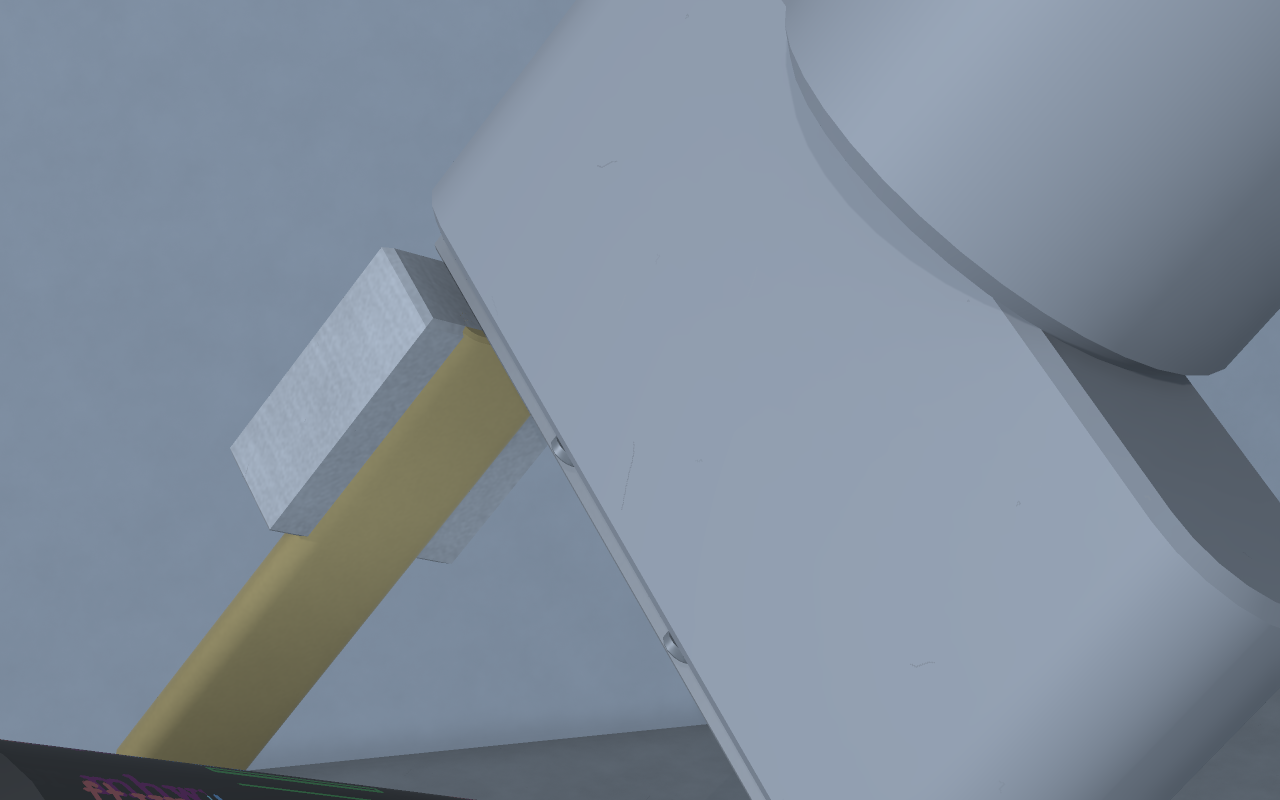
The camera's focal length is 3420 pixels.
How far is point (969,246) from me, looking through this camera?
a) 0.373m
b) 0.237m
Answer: a) 0.373m
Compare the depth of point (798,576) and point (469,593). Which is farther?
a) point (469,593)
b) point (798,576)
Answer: a) point (469,593)
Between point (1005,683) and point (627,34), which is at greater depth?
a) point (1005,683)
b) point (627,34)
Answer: b) point (627,34)
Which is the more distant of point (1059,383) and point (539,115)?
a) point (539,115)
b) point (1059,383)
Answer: a) point (539,115)
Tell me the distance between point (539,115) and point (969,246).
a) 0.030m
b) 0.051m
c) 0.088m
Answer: c) 0.088m
